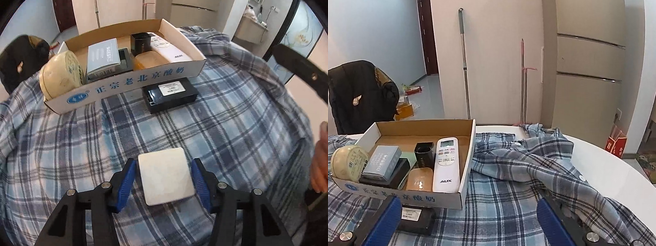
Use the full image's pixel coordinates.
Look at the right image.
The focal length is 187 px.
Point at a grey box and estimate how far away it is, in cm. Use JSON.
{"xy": [384, 162], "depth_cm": 28.0}
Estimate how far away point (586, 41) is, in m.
0.839
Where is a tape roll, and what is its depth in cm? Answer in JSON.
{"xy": [349, 162], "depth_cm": 26.4}
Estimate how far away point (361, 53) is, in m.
2.057
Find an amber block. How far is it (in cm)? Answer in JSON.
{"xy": [420, 182], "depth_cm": 27.6}
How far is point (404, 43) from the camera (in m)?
3.159
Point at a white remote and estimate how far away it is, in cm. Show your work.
Location: (446, 164)
Edges: (434, 164), (459, 166)
Span in the image = √((459 − 434)² + (166 − 164)²) = 25 px
Actual span ≈ 4.2 cm
Depth = focal length × actual span ÷ span in the image = 187 × 4.2 ÷ 25 = 31.4 cm
